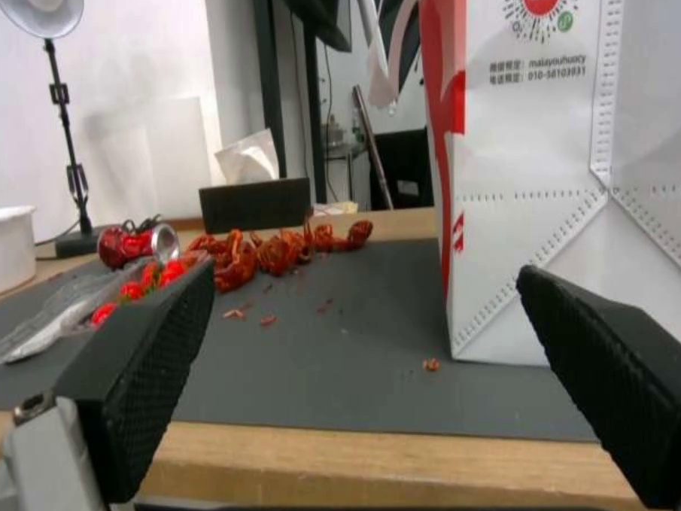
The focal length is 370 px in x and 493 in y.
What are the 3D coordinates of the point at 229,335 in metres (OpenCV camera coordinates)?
(-0.114, 0.061, 0.370)

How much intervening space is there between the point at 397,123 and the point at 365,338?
2718 mm

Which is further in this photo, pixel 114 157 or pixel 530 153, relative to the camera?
pixel 114 157

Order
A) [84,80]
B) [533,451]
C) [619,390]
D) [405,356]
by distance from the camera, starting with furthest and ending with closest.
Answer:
[84,80]
[405,356]
[533,451]
[619,390]

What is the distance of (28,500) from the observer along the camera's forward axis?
58mm

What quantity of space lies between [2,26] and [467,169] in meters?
1.238

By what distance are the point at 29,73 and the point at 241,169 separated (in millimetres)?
645

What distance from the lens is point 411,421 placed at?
0.768ft

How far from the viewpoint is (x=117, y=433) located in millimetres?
69

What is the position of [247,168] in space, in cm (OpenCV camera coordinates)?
(-20.6, -14.5, 80.5)

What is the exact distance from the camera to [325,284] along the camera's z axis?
1.537ft

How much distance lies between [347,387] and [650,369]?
21.6 cm

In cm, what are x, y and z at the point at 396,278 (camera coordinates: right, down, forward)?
(7.0, 2.2, 45.6)

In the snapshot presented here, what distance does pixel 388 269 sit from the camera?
49.3 centimetres

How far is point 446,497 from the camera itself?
0.191m

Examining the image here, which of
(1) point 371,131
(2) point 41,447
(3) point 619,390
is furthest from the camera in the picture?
(1) point 371,131

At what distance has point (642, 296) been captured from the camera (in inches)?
9.51

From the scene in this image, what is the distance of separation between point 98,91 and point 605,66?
1.066 metres

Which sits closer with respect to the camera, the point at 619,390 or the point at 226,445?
the point at 619,390

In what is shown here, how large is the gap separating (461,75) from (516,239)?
9.3 centimetres

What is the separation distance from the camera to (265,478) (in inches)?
8.45

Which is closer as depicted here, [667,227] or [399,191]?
[667,227]

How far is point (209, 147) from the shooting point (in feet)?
2.905
